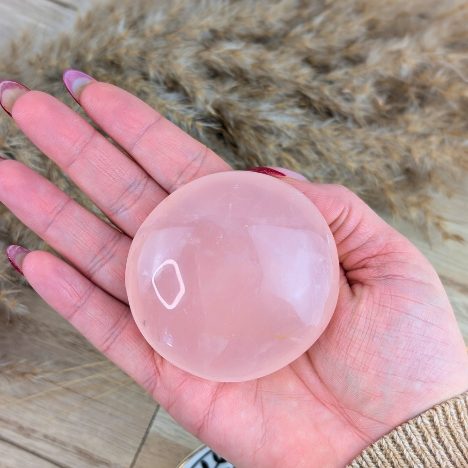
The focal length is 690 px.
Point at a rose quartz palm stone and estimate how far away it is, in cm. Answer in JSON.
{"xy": [232, 275], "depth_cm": 22.2}
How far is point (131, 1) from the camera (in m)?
0.277
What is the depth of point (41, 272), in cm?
24.9
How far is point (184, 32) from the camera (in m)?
0.269
